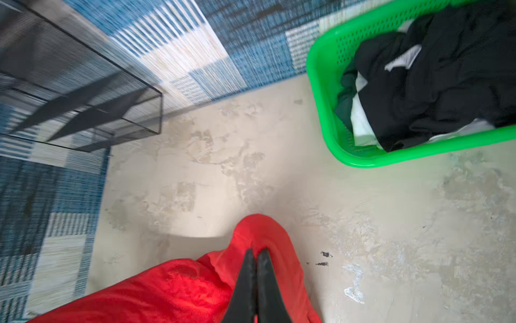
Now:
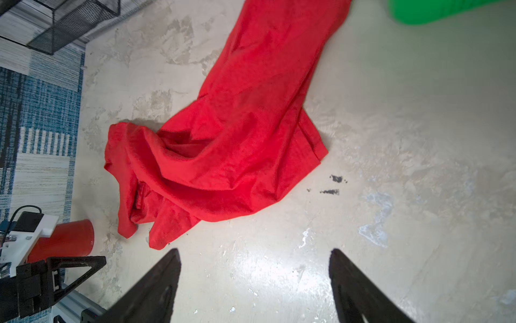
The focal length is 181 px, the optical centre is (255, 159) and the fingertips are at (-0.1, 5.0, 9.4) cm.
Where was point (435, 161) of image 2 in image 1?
[381, 241]
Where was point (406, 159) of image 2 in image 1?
[365, 240]
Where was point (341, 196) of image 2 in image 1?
[329, 267]
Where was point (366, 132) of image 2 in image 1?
[340, 222]
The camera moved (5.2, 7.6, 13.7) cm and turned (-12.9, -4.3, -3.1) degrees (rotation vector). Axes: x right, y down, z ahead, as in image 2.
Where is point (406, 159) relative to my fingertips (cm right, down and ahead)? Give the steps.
In image 1: (365, 240)
Lens distortion: small, but non-square pixels can throw off triangulation
Depth ≈ 20.8 cm
Right of the camera ≈ 17.5 cm
Down from the camera ≈ -0.1 cm
From the fingertips = (right, down, depth) − fingertips = (17.5, -0.1, 20.8) − (-0.1, 5.0, 9.4) = (17.6, -5.1, 11.4) cm
Is that point where the fingertips would close? no
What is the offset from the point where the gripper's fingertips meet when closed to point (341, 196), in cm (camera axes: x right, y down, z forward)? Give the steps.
In image 1: (329, 267)
Lens distortion: small, but non-square pixels can throw off triangulation
Depth ≈ 23.5 cm
Right of the camera ≈ 11.2 cm
Down from the camera ≈ 4.5 cm
From the fingertips = (right, down, depth) − fingertips = (11.2, 4.5, 23.5) − (-0.1, 5.0, 9.4) = (11.3, -0.5, 14.1) cm
Is that point where the fingertips would close? no
